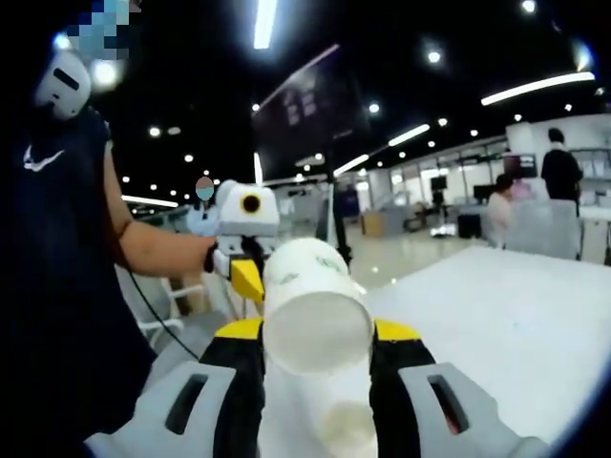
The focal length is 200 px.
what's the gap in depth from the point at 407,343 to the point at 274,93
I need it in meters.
0.6 m
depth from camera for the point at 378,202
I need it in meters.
5.8 m
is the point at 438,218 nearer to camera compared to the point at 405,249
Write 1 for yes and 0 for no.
0
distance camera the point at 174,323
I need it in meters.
0.7 m
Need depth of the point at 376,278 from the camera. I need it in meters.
2.9 m
